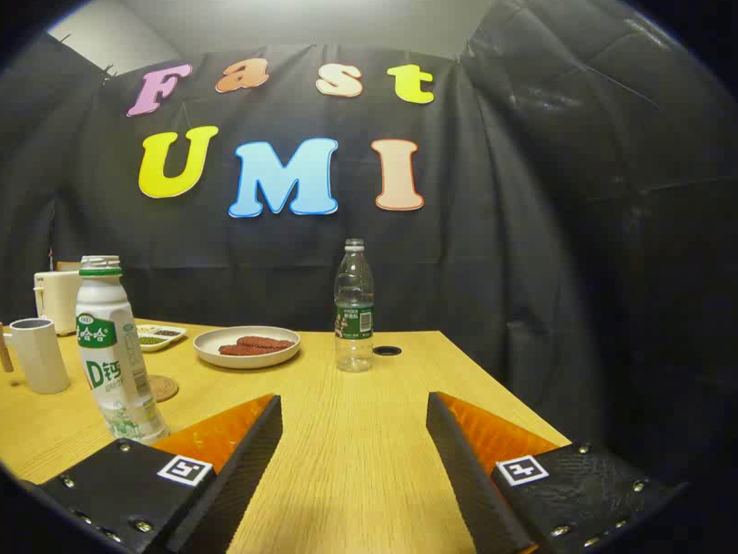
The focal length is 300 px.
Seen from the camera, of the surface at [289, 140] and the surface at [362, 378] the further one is the surface at [289, 140].
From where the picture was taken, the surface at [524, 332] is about 79.2 centimetres away.
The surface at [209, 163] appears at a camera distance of 78.6 centimetres.
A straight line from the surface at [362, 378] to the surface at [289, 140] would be 81.5 centimetres long.
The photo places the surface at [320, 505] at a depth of 15.7 centimetres.
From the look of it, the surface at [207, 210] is 78.7 centimetres from the camera.
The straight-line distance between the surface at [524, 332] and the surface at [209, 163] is 113.7 centimetres.
